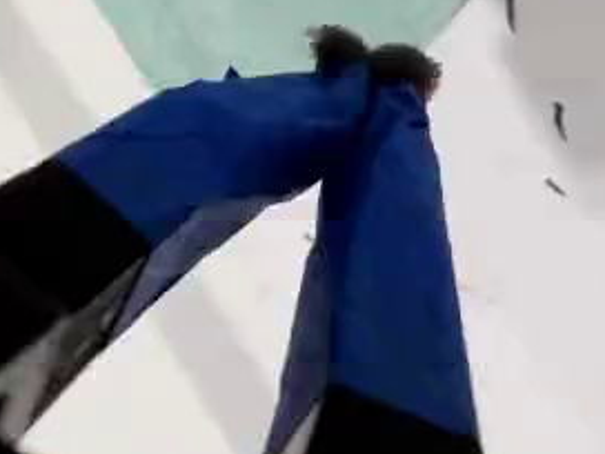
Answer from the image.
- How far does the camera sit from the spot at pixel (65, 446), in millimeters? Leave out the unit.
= 417
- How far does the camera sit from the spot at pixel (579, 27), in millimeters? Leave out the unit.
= 246
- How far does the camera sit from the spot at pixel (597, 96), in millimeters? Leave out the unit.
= 248
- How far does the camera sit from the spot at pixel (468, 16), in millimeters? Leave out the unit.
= 265
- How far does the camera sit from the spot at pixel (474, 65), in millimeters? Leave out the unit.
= 267
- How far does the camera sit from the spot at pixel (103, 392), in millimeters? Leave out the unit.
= 395
